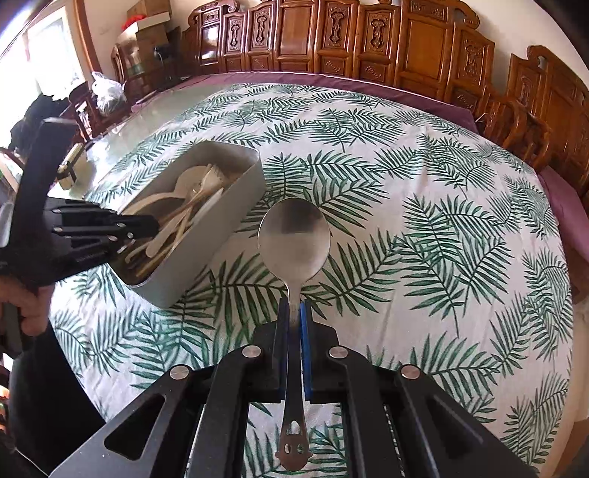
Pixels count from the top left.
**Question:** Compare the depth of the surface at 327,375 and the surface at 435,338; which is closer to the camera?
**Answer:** Between the surface at 435,338 and the surface at 327,375, the nearer to the camera turns out to be the surface at 327,375.

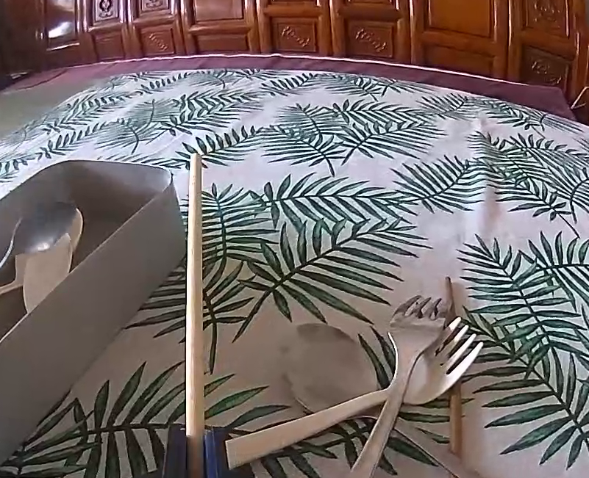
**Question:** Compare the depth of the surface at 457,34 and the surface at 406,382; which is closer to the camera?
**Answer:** Between the surface at 406,382 and the surface at 457,34, the nearer to the camera turns out to be the surface at 406,382.

